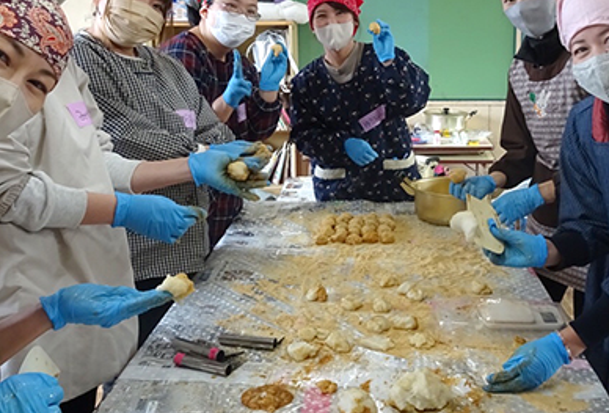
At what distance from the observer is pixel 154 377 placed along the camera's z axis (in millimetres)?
1399

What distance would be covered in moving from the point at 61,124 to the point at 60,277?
38 cm

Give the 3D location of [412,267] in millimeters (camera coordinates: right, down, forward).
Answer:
(336, 190, 1985)

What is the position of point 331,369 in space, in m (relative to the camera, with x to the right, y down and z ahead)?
(0.06, 0.35, 1.40)

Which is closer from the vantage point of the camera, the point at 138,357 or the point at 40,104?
the point at 40,104

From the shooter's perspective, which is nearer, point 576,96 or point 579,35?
point 579,35

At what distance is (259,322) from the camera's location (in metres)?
1.65

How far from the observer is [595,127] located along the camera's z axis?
1696 millimetres

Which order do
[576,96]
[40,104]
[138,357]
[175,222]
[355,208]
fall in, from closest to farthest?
[40,104] < [138,357] < [175,222] < [576,96] < [355,208]

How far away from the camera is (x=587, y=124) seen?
5.73 feet

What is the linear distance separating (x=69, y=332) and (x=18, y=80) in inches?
29.8

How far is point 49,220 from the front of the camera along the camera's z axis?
5.11 feet

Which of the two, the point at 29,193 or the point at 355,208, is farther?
the point at 355,208

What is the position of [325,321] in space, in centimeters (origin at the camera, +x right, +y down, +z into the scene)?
(6, 29, 164)

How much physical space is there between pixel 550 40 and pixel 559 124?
32 centimetres

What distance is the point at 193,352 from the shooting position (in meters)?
1.47

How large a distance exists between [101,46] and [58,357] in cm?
97

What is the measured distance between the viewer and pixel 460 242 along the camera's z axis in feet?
7.13

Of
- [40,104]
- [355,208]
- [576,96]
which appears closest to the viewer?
[40,104]

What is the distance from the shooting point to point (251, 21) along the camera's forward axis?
2787 millimetres

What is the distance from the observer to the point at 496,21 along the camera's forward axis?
5242mm

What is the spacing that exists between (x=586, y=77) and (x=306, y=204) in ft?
4.68

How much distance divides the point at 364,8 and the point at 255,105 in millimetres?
2671
